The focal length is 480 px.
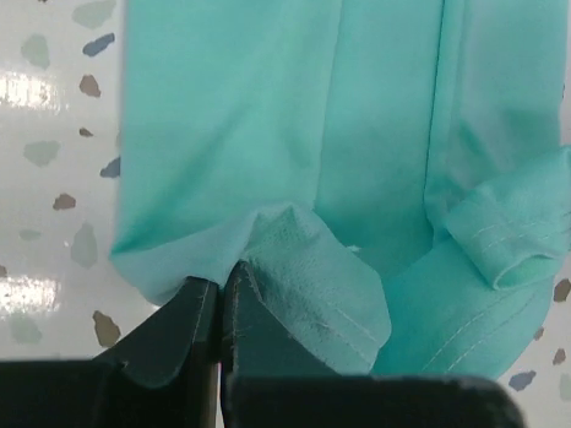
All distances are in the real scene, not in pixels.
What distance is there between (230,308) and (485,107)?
233mm

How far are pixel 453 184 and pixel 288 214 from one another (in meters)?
0.152

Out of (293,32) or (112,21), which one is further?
(293,32)

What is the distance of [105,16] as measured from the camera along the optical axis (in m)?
0.213

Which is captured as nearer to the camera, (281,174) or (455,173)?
(281,174)

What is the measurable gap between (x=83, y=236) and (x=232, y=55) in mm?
113

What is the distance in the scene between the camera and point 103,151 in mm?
219

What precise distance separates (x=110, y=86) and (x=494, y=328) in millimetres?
189

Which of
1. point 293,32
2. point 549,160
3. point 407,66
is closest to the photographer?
point 549,160

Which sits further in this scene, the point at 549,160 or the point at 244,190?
the point at 244,190

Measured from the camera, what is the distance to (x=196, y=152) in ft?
0.760

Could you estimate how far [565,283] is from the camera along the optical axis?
1.016 ft

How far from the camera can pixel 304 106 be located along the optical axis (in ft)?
0.809

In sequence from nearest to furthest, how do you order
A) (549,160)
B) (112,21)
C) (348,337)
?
(348,337) < (549,160) < (112,21)

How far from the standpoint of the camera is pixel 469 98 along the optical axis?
27.6 cm

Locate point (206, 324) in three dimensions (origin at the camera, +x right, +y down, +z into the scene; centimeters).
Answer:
(-1.6, 2.1, 9.3)

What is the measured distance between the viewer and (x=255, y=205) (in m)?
0.243

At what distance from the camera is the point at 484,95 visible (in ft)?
0.916

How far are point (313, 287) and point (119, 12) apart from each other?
160 millimetres

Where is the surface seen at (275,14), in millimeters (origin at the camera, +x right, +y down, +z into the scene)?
(-5, -101, 238)

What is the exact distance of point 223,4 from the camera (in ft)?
0.752

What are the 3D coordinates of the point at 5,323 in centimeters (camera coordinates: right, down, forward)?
(-12.9, 5.0, 21.3)

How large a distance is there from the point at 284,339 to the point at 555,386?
296 millimetres
